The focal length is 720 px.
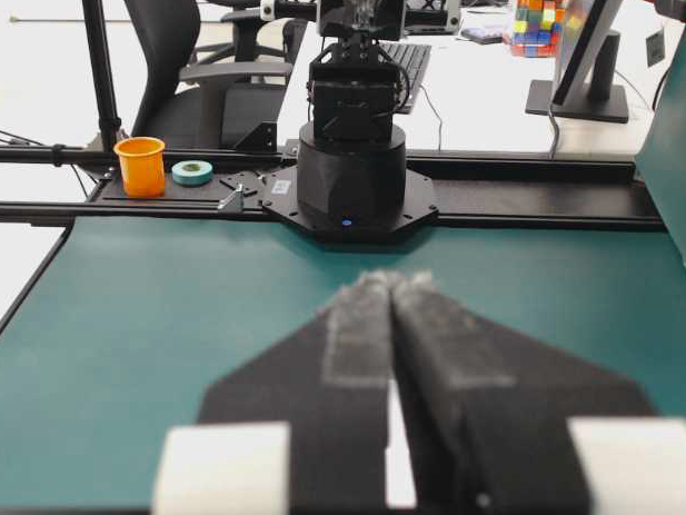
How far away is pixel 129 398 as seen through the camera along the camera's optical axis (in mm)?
546

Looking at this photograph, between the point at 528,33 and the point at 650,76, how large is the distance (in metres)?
0.261

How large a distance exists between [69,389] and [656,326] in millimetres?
514

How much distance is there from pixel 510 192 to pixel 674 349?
0.314 m

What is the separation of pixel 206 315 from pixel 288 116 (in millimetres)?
543

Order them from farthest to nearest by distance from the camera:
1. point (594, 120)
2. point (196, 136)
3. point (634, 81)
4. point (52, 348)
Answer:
1. point (196, 136)
2. point (634, 81)
3. point (594, 120)
4. point (52, 348)

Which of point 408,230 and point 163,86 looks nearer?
point 408,230

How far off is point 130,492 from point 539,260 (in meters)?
0.476

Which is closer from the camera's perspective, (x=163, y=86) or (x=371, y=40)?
(x=371, y=40)

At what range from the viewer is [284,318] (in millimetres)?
648

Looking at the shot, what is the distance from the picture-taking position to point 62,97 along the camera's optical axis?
2.801 meters

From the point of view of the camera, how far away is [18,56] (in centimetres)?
323.4

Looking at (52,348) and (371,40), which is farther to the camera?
(371,40)

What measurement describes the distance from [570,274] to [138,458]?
0.462m

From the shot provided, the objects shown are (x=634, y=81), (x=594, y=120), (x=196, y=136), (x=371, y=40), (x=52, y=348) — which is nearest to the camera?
(x=52, y=348)

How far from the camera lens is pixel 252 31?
2052mm

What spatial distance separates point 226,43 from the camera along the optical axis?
303.9 centimetres

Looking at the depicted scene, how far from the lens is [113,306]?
2.128 ft

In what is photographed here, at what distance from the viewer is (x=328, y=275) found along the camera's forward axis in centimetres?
71.3

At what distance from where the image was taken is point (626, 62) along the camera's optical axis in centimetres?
150.6

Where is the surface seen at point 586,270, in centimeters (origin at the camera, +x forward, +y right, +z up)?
(74.7, 25.1, -1.4)

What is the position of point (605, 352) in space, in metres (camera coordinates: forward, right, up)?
(0.629, 0.228, -0.082)

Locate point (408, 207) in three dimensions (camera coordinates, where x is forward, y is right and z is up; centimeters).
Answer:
(80.2, 7.3, 5.5)
